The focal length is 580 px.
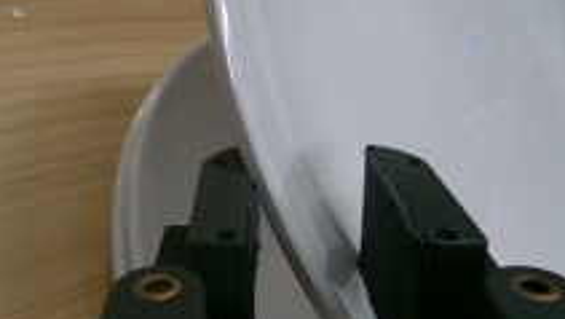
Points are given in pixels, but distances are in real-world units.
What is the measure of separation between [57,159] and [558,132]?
0.572ft

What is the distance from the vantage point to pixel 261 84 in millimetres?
98

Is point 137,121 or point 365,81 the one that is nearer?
point 365,81

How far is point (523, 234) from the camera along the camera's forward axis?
0.187 meters

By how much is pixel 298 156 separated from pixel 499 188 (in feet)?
0.349

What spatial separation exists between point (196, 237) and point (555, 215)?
0.161 m

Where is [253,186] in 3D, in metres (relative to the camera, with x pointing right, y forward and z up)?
(-0.005, 0.093, -0.004)

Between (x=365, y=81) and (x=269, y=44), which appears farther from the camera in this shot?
(x=365, y=81)

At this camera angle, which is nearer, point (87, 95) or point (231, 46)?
point (231, 46)

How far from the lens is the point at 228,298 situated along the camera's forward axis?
0.078 meters

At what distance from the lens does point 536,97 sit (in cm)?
21.6

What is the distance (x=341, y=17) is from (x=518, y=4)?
0.094m

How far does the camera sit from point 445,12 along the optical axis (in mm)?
198

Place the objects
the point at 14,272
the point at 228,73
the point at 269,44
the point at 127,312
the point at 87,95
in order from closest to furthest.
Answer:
the point at 127,312, the point at 228,73, the point at 269,44, the point at 14,272, the point at 87,95

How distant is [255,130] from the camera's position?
0.302 ft

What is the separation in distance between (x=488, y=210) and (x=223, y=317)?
4.99 inches

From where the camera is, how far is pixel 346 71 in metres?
0.158

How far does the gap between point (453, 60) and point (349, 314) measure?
0.125 meters

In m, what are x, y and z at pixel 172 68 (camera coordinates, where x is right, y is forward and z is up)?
(-0.039, 0.207, 0.033)

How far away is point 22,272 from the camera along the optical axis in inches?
5.89

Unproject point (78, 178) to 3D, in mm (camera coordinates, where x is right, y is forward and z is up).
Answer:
(-62, 173, -6)

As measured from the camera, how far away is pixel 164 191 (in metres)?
0.185

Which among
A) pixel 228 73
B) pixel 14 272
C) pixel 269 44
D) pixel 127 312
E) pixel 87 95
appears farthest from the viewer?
pixel 87 95
